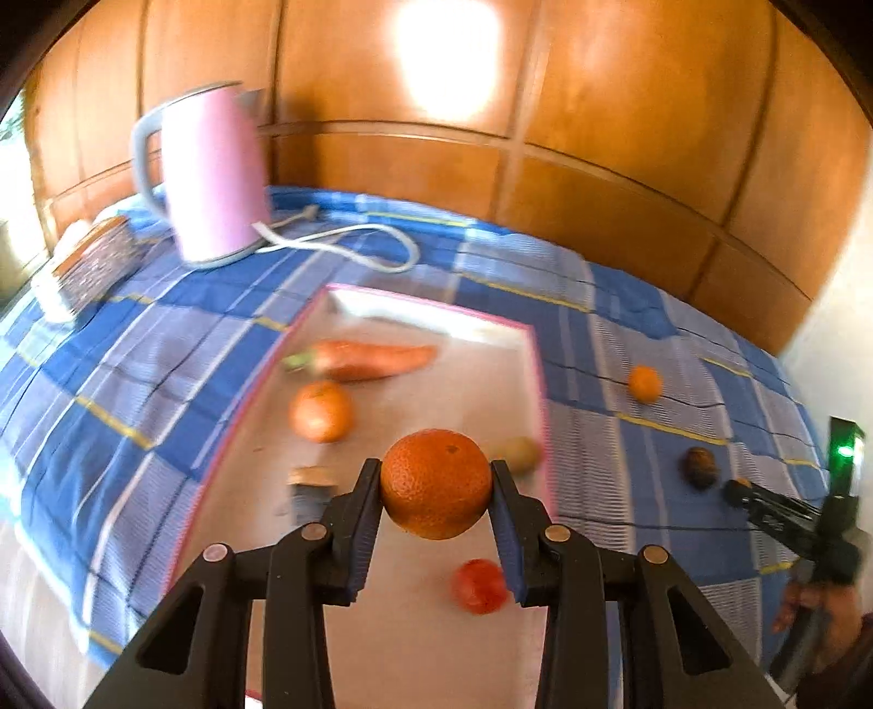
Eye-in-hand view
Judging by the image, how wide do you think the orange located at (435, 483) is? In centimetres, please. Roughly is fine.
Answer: ~4 centimetres
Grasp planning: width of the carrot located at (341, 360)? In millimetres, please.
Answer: ~27 millimetres
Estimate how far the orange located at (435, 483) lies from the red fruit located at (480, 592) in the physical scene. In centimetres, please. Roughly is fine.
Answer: ~9 centimetres
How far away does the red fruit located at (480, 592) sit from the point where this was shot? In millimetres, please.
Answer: ~138 millimetres
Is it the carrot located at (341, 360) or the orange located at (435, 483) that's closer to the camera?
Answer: the orange
